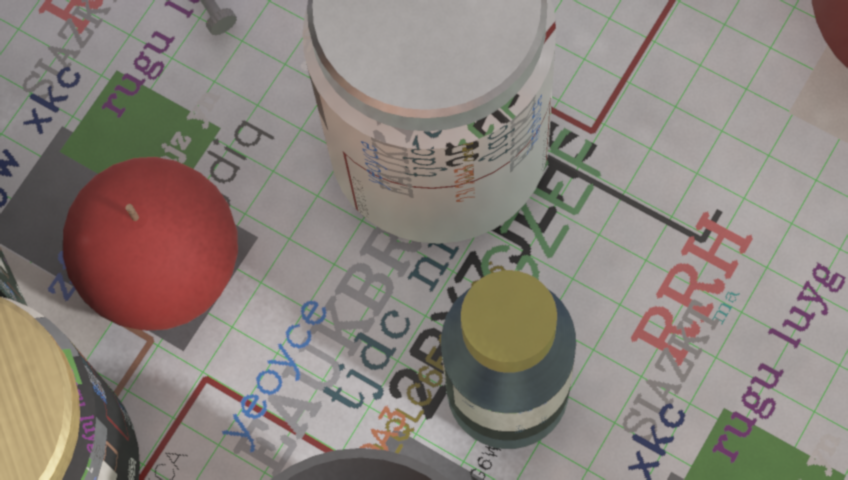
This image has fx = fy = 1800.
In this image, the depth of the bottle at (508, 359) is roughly 55.8 cm.
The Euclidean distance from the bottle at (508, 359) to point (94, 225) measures 15.9 cm.
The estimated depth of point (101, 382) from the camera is 60.7 cm.
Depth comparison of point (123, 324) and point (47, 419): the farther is point (123, 324).
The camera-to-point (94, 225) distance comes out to 62.1 cm.
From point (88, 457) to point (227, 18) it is 20.1 cm.
